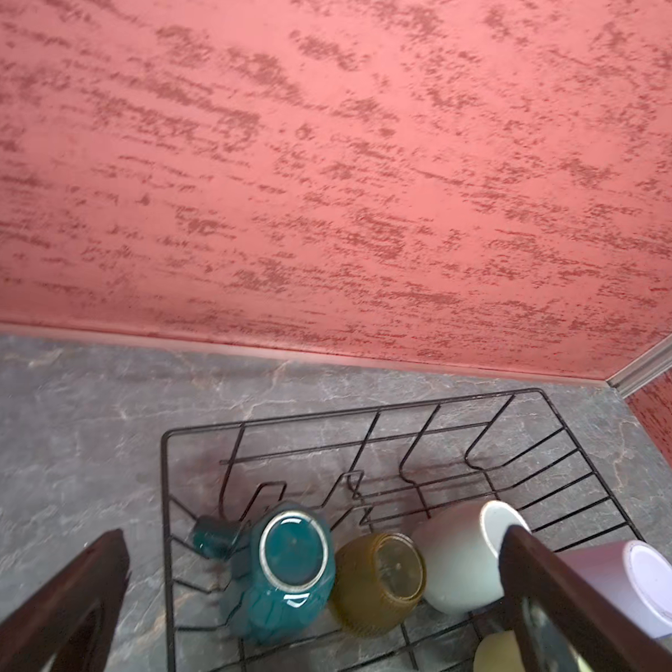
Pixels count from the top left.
tool tip to the dish rack @ column 374, row 465 along axis: 29.1 cm.
the dish rack @ column 374, row 465 offset from gripper (L/R): Right by 7.8 cm.
